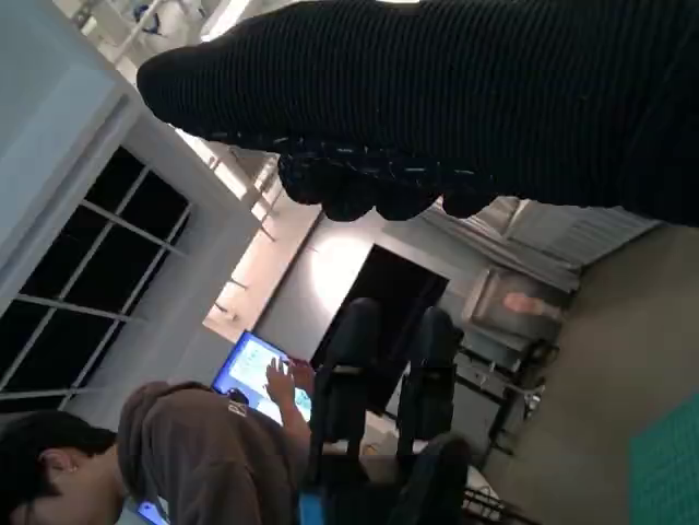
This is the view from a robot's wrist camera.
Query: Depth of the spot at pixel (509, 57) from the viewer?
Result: 6.4cm
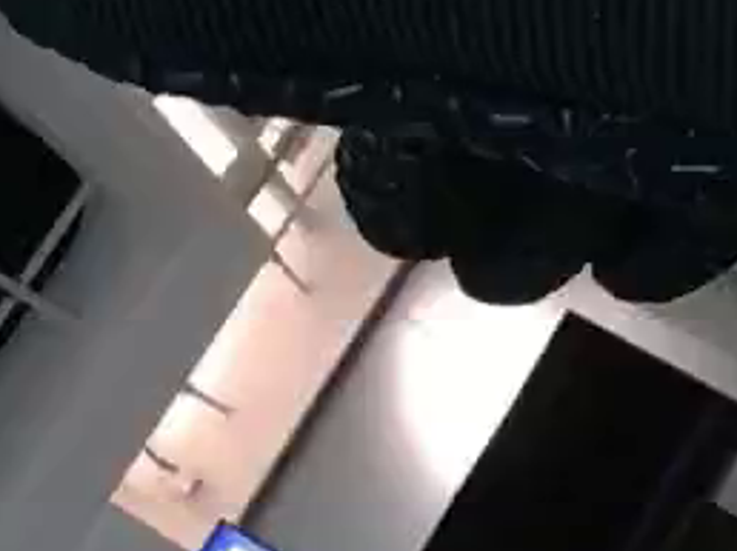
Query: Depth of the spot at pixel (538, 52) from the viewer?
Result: 7.2cm
